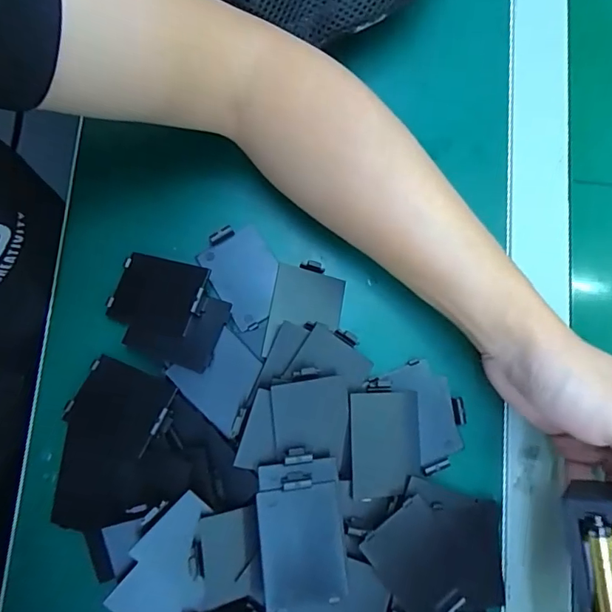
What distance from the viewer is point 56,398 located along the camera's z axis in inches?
11.45

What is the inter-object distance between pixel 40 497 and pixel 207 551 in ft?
0.372

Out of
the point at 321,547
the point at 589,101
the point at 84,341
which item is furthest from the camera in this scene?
the point at 589,101

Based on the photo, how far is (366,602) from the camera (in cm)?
26.3

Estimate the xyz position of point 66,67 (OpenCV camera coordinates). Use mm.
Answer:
(-112, -112, 221)

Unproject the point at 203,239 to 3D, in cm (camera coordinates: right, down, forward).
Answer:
(-6.9, -4.4, 31.5)

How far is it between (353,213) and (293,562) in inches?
7.74

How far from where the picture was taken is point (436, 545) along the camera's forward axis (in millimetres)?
279

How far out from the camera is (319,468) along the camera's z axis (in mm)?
268

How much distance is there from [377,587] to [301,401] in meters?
0.114

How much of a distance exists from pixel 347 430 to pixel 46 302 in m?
0.202

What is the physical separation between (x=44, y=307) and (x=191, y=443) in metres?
0.127

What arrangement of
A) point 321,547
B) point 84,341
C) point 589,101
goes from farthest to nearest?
point 589,101
point 84,341
point 321,547

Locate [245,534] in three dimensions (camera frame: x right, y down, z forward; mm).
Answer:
(-34, 128, 263)

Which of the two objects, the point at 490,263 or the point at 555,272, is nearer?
the point at 490,263

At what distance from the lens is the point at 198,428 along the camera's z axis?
276 millimetres

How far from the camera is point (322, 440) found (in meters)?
0.272

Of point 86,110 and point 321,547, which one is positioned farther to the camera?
point 321,547

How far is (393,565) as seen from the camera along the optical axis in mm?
271

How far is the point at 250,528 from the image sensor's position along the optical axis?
0.863ft

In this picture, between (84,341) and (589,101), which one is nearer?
(84,341)

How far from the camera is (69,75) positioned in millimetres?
223

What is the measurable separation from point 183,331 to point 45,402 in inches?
3.86
